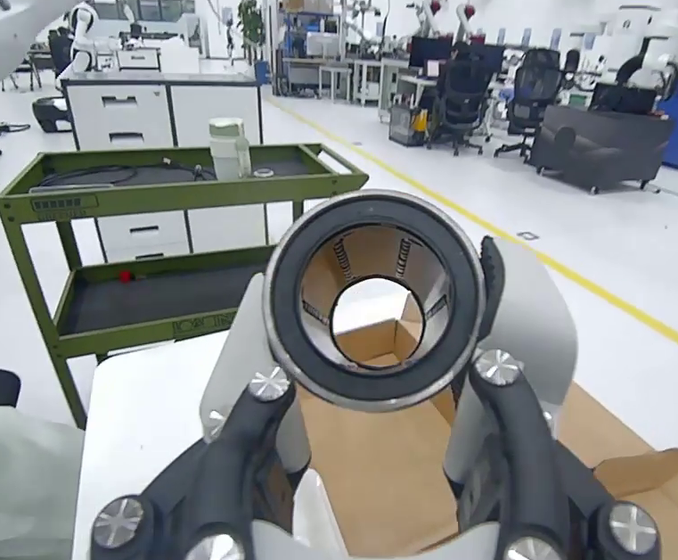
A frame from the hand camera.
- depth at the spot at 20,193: 2.9 ft
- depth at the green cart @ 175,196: 2.9 ft
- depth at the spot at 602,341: 5.4 ft
